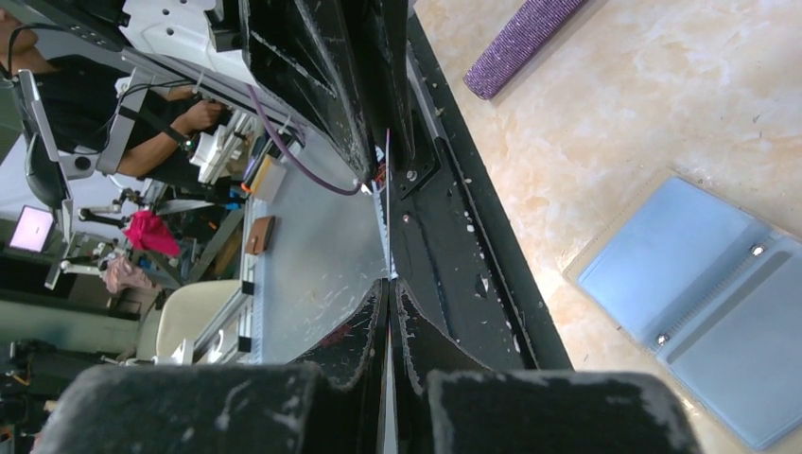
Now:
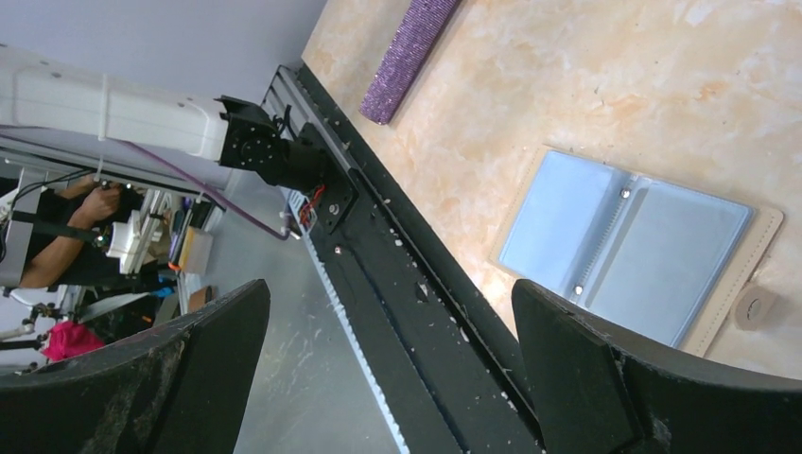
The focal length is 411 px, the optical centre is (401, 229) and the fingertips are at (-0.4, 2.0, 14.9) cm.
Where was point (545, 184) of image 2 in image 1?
[656, 213]
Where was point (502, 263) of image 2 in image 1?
[580, 284]
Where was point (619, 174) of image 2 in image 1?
[758, 227]
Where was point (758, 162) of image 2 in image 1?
out of view
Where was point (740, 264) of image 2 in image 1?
out of view
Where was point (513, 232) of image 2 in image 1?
[602, 254]
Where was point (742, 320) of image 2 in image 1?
out of view
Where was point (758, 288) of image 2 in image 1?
out of view
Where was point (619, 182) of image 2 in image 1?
[755, 236]
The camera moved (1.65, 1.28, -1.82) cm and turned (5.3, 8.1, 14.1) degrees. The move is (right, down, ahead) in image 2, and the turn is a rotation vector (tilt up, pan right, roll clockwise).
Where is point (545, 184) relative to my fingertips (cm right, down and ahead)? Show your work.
In image 1: (656, 213)
Lens distortion: small, but the parallax is too slight for a reliable depth
Depth by eye ≈ 30.7 cm
Right of the camera = (x - centre x) · depth / focal length = (545 - 401) · 30.7 / 411 = 10.8 cm
Down from the camera = (y - centre y) · depth / focal length = (184 - 229) · 30.7 / 411 = -3.4 cm
Offset = (right, down, depth) - fingertips = (10.8, -3.4, 30.7) - (-0.4, 2.0, 14.9) = (11.2, -5.4, 15.8) cm
Would the fingertips close on that exact spot? no
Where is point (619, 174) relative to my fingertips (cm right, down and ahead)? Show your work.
In image 1: (758, 227)
Lens distortion: small
With the camera's turn undone = (758, 227) rotated by (-5.3, -8.1, -14.1) degrees = (660, 192)
Disparity in x = 660 - 619 = 41 px
Pixels from centre = 660 - 401 = 259 px
Depth = (focal length · move right - pixels from centre · move ahead) / disparity = (411 · 1.65 - 259 · (-1.82)) / 41 = (678.15 - (-471.38)) / 41 = 1149.53 / 41 = 28.0 cm
Right of the camera ≈ 15.1 cm
Down from the camera ≈ -3.8 cm
Offset = (right, down, depth) - fingertips = (15.1, -3.8, 28.0) - (-0.4, 2.0, 14.9) = (15.5, -5.8, 13.1) cm
Would the fingertips close on that exact spot? no
